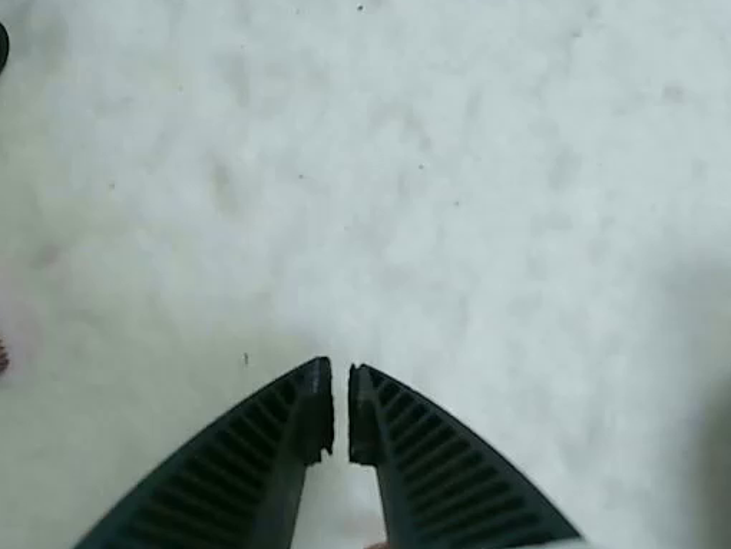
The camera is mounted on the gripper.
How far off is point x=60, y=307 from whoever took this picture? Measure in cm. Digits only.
15.0
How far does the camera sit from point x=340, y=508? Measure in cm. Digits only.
14.8
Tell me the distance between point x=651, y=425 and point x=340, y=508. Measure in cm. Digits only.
7.6
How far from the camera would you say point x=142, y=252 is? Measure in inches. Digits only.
6.0
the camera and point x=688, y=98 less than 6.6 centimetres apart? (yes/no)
No.
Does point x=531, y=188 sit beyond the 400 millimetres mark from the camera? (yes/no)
No.
